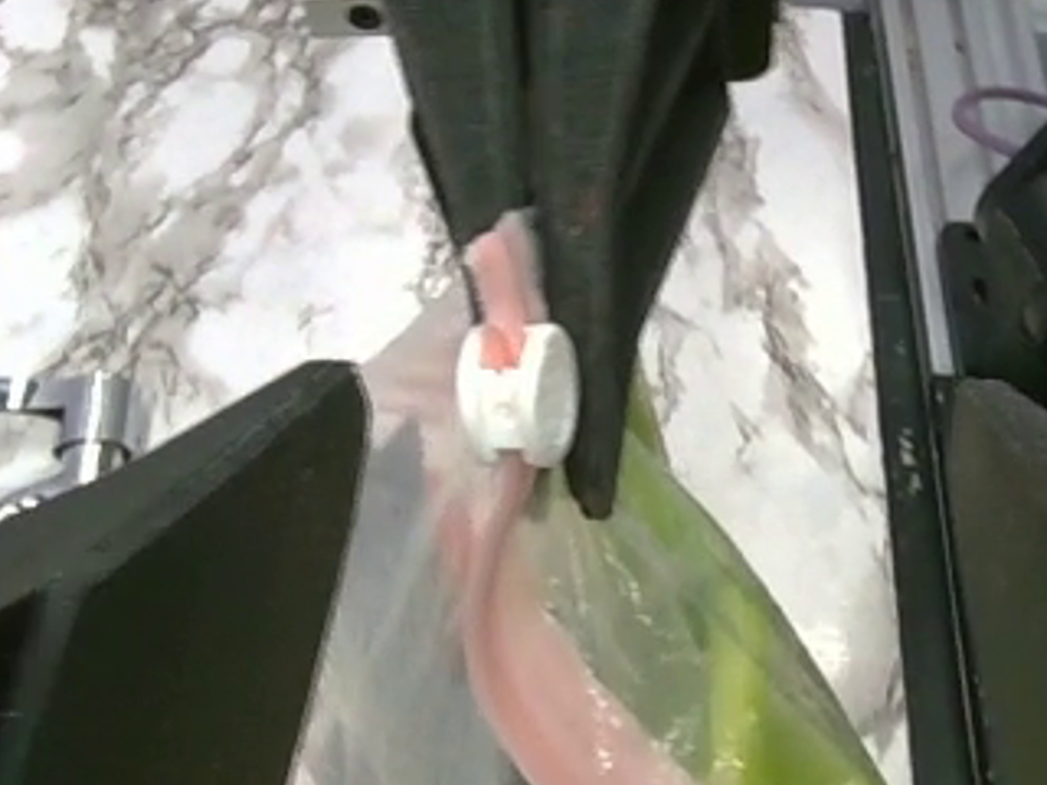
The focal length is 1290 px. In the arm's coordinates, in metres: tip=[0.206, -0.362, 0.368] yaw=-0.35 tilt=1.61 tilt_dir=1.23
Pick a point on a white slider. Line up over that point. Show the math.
White slider: at (518, 410)
Spot straight below the gripper: (625, 577)
Gap right in the picture ≈ -0.015 m
Gap up in the picture ≈ 0.002 m
Picture right, in the arm's axes = (cos(yaw), sin(yaw)) = (cos(-0.35), sin(-0.35)) = (0.939, -0.343)
Picture up, in the arm's axes = (-sin(yaw), cos(yaw)) = (0.343, 0.939)
Move = gap right × picture right + gap up × picture up = -0.015 × (0.939, -0.343) + 0.002 × (0.343, 0.939) = (-0.013, 0.007) m
Target = tip + move = (0.206, -0.362) + (-0.013, 0.007) = (0.193, -0.355) m
Distance to move = √((-0.013)² + 0.007²) = 0.015 m
Lined up before the move (within 0.02 m)? 0.015 < 0.02, so yes
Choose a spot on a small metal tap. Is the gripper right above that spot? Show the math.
Small metal tap: at (96, 410)
Spot straight below the gripper: (625, 577)
Gap right in the picture ≈ -0.200 m
Gap up in the picture ≈ 0.203 m
Picture right, in the arm's axes = (cos(yaw), sin(yaw)) = (cos(-0.35), sin(-0.35)) = (0.939, -0.343)
Picture up, in the arm's axes = (-sin(yaw), cos(yaw)) = (0.343, 0.939)
Move = gap right × picture right + gap up × picture up = -0.200 × (0.939, -0.343) + 0.203 × (0.343, 0.939) = (-0.118, 0.259) m
Target = tip + move = (0.206, -0.362) + (-0.118, 0.259) = (0.088, -0.103) m
Distance to move = √((-0.118)² + 0.259²) = 0.285 m
Lined up (within 0.02 m)? 0.285 ≥ 0.02, so no
